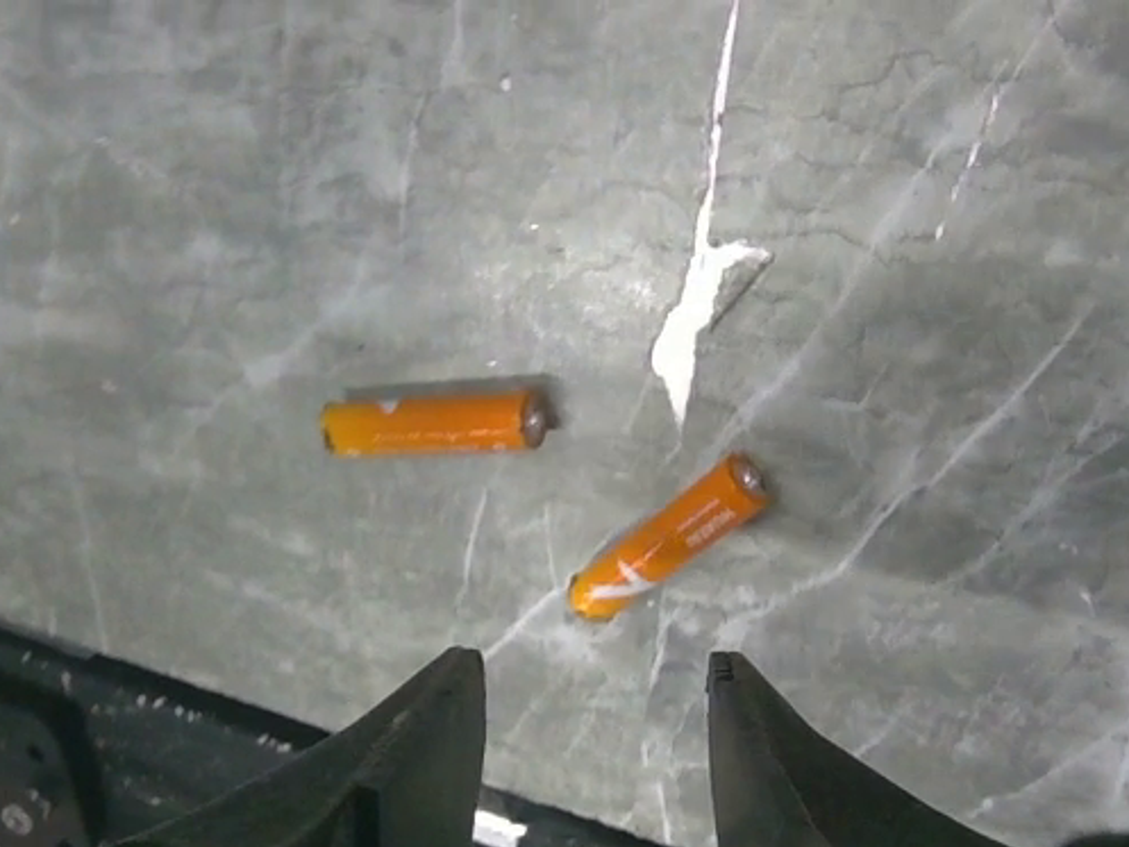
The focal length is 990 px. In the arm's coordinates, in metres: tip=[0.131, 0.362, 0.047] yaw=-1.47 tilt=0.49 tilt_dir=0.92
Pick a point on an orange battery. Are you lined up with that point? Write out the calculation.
Orange battery: at (728, 498)
Going straight down, the gripper lands at: (659, 564)
Error right in the image ≈ 0.010 m
Error up in the image ≈ 0.014 m
Image right, in the arm's axes = (cos(yaw), sin(yaw)) = (cos(-1.47), sin(-1.47)) = (0.101, -0.995)
Image up, in the arm's axes = (-sin(yaw), cos(yaw)) = (0.995, 0.101)
Move = error right · image right + error up · image up = 0.010 · (0.101, -0.995) + 0.014 · (0.995, 0.101) = (0.015, -0.009) m
Goal = tip + move = (0.131, 0.362) + (0.015, -0.009) = (0.146, 0.353) m
Length of the move = √(0.015² + (-0.009)²) = 0.017 m
Lined up (within 0.02 m)? 0.017 < 0.02, so yes
